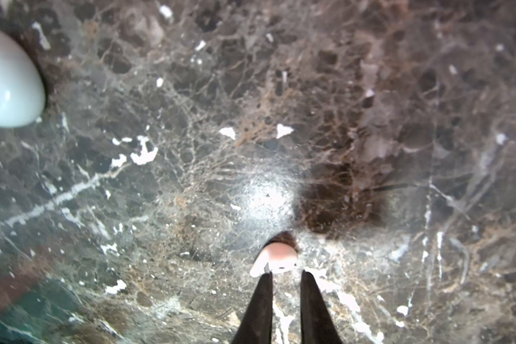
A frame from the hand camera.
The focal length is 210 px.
The true width of the pale pinkish-white earbud near 277,255 is 0.02 m.
The pale pinkish-white earbud near 277,255 has a depth from the camera of 0.12 m.
